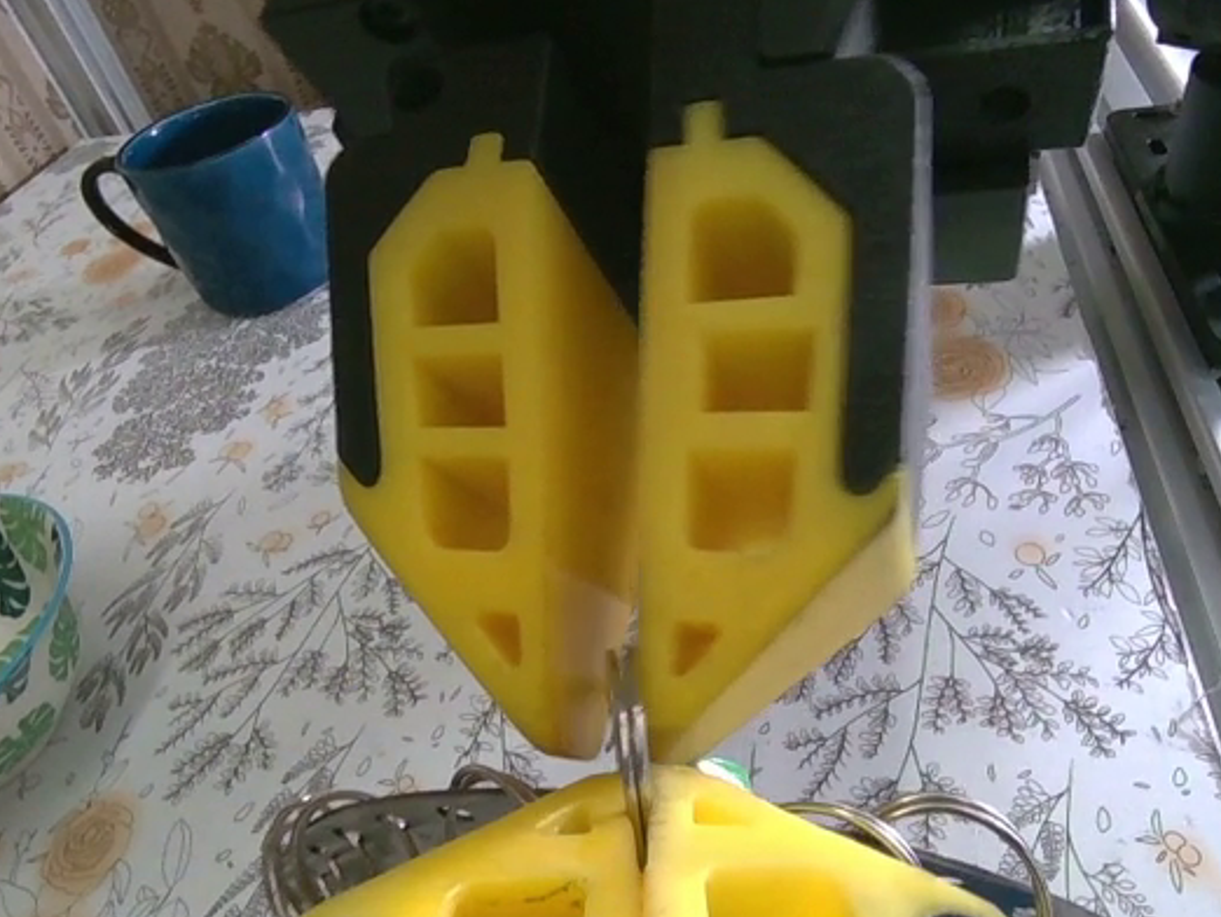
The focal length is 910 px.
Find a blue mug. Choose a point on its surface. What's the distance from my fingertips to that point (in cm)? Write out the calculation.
Where the fingertips would meet: pixel (645, 819), depth ≈ 9.4 cm
Blue mug: pixel (228, 181), depth ≈ 42.4 cm
Ahead = object depth − fingertip depth = 42.4 − 9.4 = 33.0 cm
Right of the fingertips ≈ -18.9 cm
Down from the fingertips ≈ -17.7 cm
Total distance = √(ahead² + right² + down²) = √(33.0² + (-18.9)² + (-17.7)²) = 41.9 cm
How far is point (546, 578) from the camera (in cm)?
9.4
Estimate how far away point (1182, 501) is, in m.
0.296
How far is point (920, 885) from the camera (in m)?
0.067
